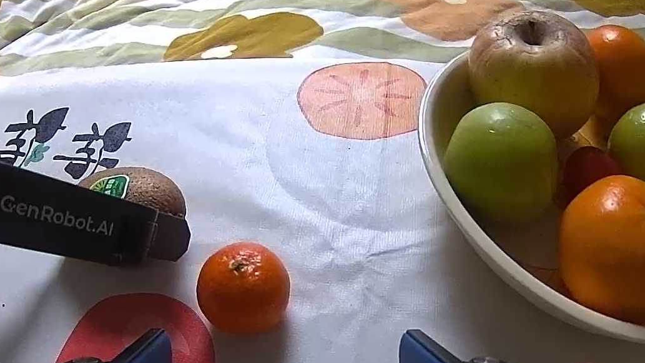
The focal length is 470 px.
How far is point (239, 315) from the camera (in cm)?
17.3
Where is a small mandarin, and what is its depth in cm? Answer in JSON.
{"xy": [243, 286], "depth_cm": 17.1}
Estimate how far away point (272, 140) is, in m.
0.258
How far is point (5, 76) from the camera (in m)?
0.773
